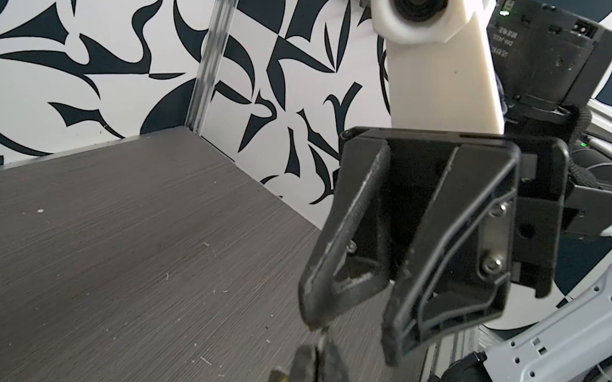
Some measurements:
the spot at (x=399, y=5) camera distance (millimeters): 124
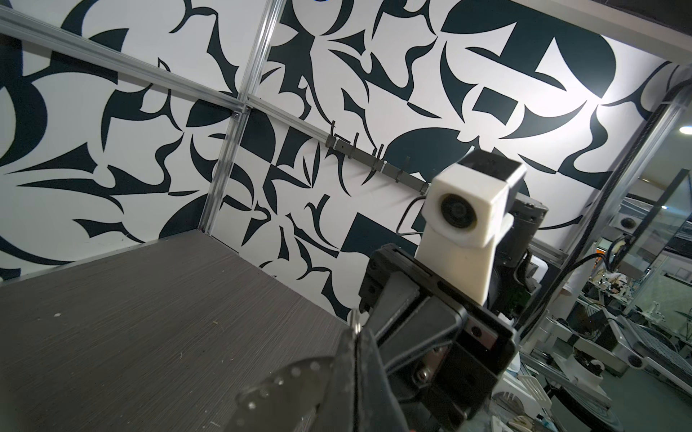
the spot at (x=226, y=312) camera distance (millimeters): 576
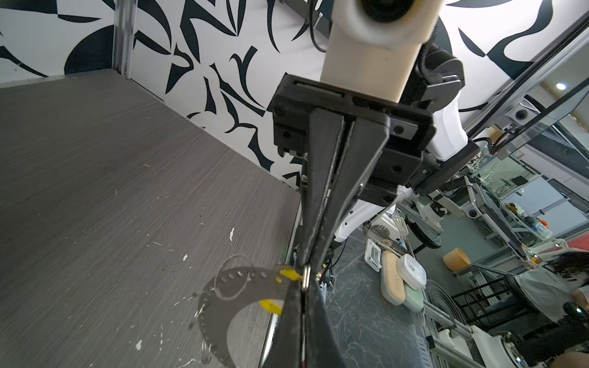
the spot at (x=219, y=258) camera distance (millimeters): 450
